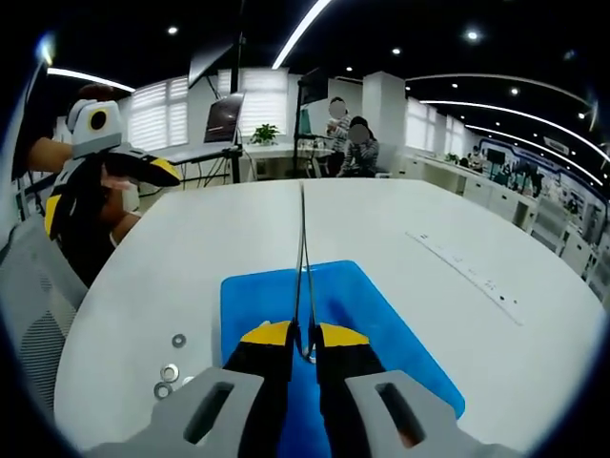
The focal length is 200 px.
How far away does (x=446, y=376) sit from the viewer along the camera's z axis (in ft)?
0.248

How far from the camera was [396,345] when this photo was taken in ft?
0.393

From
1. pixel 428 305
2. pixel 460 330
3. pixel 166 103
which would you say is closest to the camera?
pixel 460 330

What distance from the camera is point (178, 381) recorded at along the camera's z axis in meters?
0.106

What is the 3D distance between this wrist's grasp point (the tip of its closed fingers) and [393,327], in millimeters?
60

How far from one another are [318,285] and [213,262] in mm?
157

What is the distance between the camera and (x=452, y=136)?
15.041 ft

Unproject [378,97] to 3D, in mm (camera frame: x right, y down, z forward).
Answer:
(1473, -2729, 3216)

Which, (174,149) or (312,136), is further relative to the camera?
(174,149)

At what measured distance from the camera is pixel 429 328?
166mm

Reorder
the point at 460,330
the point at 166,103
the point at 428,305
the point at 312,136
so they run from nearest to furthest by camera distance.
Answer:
the point at 460,330 < the point at 428,305 < the point at 312,136 < the point at 166,103

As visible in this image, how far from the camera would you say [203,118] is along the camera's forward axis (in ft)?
10.896

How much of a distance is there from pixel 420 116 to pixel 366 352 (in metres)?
6.027

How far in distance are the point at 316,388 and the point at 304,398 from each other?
0.013 m

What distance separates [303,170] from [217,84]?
309.9 cm

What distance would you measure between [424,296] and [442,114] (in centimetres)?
670.6

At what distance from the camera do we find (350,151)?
2060mm

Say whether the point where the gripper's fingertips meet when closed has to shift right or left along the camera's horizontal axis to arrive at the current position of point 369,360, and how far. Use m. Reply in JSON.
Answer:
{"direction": "right", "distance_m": 0.022}

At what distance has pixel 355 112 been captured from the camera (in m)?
4.072

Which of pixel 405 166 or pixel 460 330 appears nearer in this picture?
pixel 460 330

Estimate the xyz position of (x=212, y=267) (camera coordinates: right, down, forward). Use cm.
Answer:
(-12.7, 4.7, 24.9)

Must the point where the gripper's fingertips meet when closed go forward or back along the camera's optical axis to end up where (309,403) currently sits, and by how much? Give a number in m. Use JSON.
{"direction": "back", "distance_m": 0.018}

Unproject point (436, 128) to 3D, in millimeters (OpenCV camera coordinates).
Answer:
(3775, -3033, 4373)

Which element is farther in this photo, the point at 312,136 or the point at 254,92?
the point at 254,92

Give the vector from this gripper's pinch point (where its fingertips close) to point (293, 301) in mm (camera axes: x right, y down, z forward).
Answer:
(-16, 4, 58)

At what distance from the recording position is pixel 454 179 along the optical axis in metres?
2.715

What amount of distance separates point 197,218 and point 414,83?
211.25 inches
